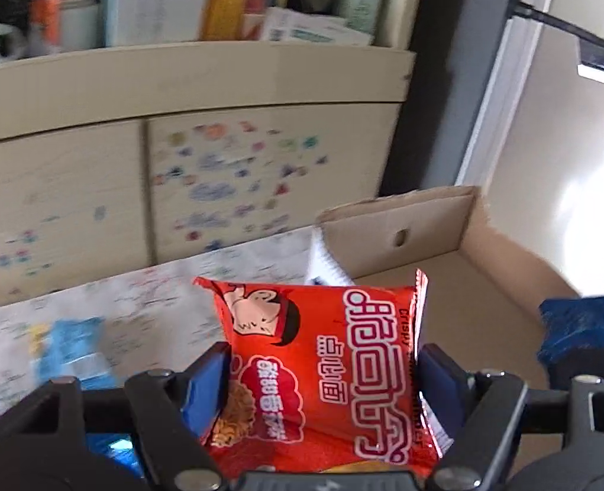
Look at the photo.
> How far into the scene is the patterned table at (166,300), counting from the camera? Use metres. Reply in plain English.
From the lens, the patterned table at (166,300) is about 0.382 metres away.
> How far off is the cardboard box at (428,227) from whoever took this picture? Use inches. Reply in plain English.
The estimated depth of the cardboard box at (428,227) from the camera is 16.7 inches.
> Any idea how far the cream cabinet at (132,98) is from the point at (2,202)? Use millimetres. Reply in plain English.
The distance separating the cream cabinet at (132,98) and the point at (2,202) is roughly 141 millimetres.
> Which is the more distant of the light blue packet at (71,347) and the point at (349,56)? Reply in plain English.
In this photo, of the light blue packet at (71,347) and the point at (349,56), the more distant one is the point at (349,56).
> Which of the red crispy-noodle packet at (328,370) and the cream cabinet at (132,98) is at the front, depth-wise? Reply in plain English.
Checking the red crispy-noodle packet at (328,370) against the cream cabinet at (132,98), the one with less depth is the red crispy-noodle packet.
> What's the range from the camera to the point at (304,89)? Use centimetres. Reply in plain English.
The estimated depth of the point at (304,89) from the camera is 39.0 centimetres.
